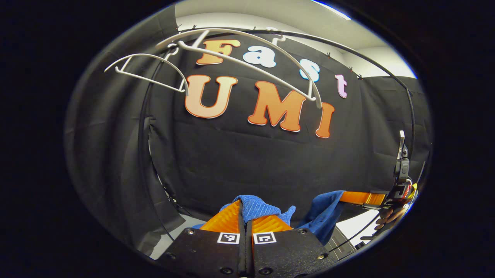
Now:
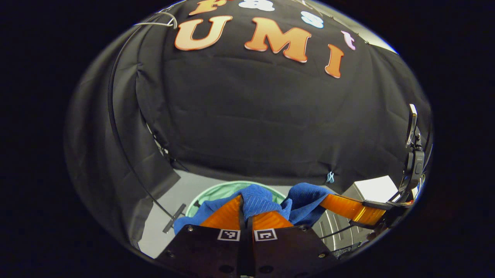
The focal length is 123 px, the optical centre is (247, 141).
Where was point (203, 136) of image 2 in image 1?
[209, 193]
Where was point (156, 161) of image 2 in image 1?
[164, 206]
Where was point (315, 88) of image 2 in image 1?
[306, 153]
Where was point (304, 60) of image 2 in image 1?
[298, 129]
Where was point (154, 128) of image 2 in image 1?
[165, 181]
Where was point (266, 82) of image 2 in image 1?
[264, 153]
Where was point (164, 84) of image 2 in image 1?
[175, 145]
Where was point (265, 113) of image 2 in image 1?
[262, 178]
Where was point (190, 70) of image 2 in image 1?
[200, 138]
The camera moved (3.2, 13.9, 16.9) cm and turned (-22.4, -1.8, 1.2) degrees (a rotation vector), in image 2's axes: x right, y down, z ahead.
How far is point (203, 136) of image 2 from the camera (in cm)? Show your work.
Match in image 1: (209, 193)
Lens distortion: too large to triangulate
Estimated depth ~ 77.1 cm
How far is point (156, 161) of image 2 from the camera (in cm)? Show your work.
Match in image 1: (164, 206)
Lens distortion: too large to triangulate
Estimated depth ~ 67.2 cm
